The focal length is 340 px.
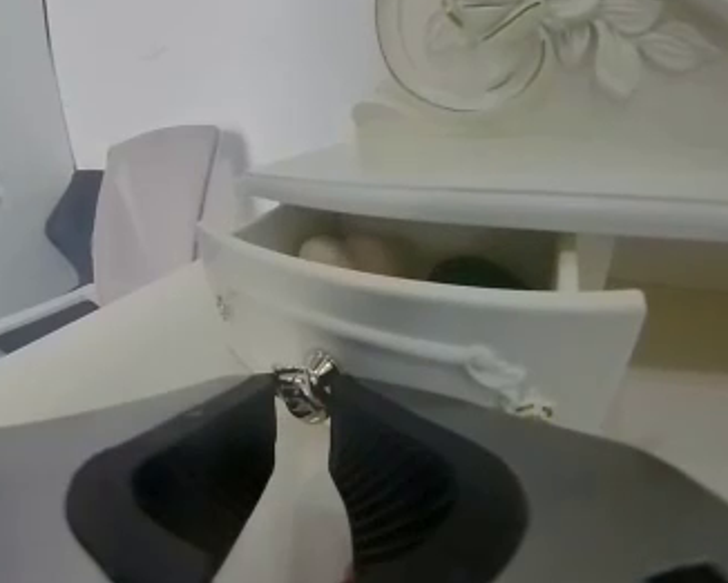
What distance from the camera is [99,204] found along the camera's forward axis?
0.56m

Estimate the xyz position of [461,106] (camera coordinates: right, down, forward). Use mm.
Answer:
(68, -119, 200)

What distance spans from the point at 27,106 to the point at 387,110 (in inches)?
45.51

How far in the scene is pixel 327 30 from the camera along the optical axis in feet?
0.83

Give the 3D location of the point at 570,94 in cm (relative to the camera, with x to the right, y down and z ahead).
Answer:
(13.0, -11.0, 16.9)

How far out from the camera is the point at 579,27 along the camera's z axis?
14.4 centimetres

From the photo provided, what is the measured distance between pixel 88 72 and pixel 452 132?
0.86m

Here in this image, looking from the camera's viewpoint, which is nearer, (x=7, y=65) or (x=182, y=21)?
(x=182, y=21)

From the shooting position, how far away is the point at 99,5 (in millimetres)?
395

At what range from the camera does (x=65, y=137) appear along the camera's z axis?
738 millimetres

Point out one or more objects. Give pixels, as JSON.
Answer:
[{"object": "cream-white wooden drawer", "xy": [427, 318]}]

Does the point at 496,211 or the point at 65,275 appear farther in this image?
the point at 65,275

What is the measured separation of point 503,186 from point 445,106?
133 mm

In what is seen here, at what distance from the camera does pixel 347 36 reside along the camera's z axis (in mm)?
250

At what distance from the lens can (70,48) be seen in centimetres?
52.3

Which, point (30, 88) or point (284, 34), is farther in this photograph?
point (30, 88)

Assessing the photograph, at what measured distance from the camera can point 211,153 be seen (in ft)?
1.13

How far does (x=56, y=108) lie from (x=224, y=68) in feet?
2.93
